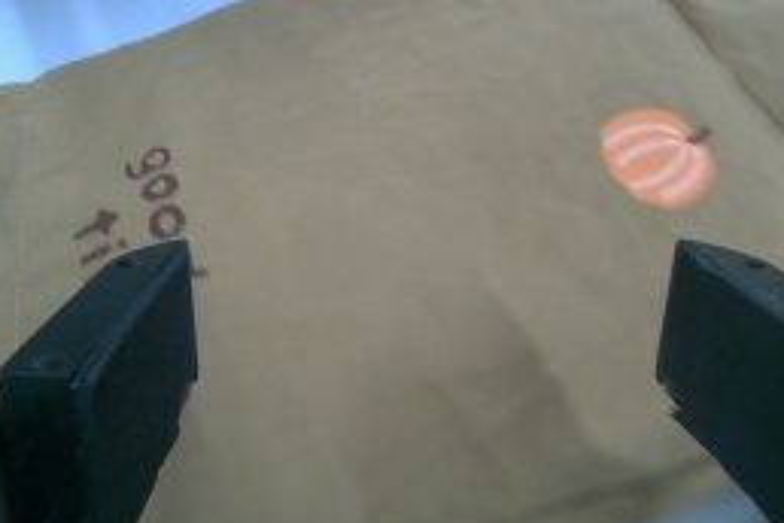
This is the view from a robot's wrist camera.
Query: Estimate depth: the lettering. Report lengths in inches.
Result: approximately 6.4 inches
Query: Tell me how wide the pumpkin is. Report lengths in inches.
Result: approximately 1.1 inches
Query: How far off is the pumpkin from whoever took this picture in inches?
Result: approximately 6.4 inches
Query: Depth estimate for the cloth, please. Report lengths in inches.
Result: approximately 6.5 inches
